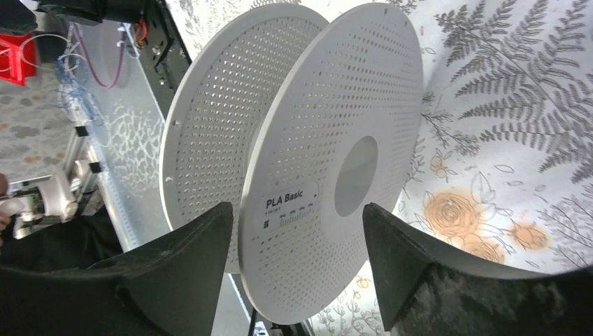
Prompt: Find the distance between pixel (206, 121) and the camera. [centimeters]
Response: Around 17.3 centimeters.

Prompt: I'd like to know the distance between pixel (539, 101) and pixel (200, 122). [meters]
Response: Around 0.228 meters.

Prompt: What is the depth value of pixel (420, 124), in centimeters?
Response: Around 26.0 centimeters.

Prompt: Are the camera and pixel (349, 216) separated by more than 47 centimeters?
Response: No.

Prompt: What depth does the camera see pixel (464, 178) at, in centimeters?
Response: Around 24.9 centimeters.

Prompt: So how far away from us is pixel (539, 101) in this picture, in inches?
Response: Around 8.2 inches.

